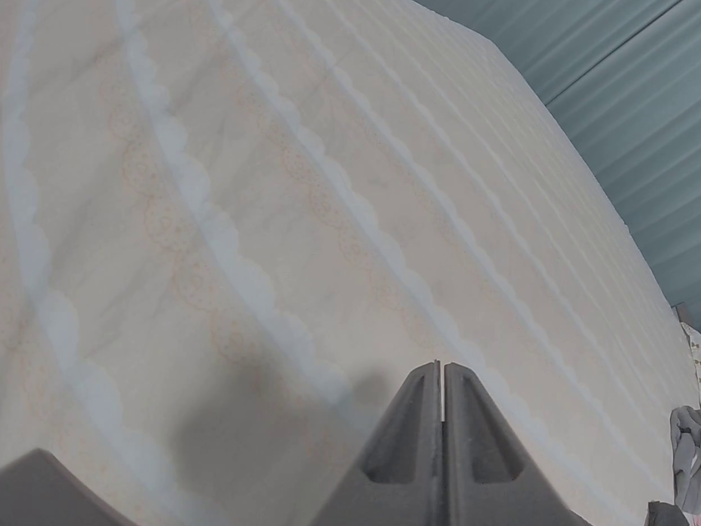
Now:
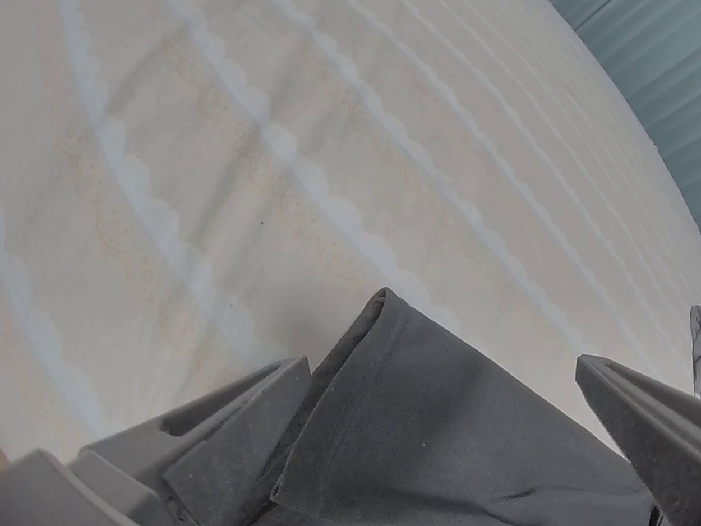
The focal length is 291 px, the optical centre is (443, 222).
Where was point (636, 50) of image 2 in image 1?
[607, 125]
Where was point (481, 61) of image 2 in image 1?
[428, 152]
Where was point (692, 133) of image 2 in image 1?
[663, 208]
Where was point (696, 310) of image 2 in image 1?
[676, 414]
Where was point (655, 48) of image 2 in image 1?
[627, 123]
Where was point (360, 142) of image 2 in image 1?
[181, 325]
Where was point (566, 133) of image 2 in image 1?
[534, 241]
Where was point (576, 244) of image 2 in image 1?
[539, 411]
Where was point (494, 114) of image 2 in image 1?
[436, 234]
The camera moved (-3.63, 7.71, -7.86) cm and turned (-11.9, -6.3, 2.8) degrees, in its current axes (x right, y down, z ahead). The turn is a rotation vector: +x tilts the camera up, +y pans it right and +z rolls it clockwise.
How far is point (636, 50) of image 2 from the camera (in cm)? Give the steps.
Same point in image 1: (607, 125)
Lens distortion: too large to triangulate
Depth ≈ 106.5 cm
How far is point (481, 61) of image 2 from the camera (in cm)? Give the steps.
Same point in image 1: (428, 152)
Lens distortion: too large to triangulate
Depth ≈ 32.6 cm
